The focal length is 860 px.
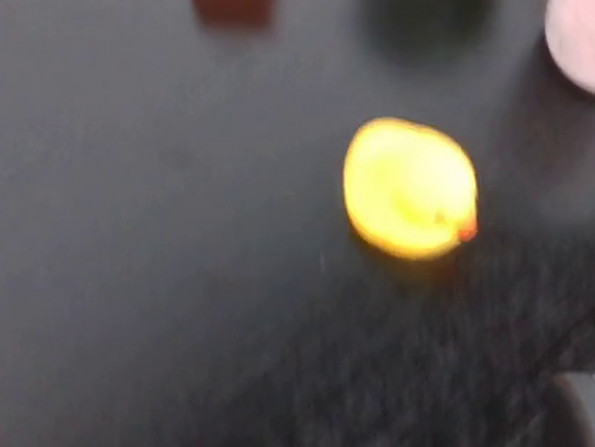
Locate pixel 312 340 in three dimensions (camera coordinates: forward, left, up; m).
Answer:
(0.306, -0.005, -0.042)

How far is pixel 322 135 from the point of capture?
34.2 centimetres

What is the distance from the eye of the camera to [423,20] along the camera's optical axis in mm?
361

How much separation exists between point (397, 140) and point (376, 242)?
0.039m

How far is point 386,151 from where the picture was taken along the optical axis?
1.015 ft

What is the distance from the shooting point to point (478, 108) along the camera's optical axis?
0.341 m

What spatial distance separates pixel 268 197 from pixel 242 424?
0.286ft

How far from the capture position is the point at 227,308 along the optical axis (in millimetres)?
313

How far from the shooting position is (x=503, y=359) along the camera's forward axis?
0.299 m

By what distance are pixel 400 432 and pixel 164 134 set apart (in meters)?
0.148

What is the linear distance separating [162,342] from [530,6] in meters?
0.201

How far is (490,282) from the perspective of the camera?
1.022 ft

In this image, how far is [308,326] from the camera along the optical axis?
1.011 ft

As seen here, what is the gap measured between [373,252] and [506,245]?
4.8cm

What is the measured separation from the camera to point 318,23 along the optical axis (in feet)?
1.202

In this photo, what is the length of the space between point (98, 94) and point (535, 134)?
176 millimetres

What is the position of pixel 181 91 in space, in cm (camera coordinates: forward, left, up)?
(35.5, 4.8, 5.4)

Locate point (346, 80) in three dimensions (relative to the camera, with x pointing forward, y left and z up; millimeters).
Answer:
(353, -20, 58)
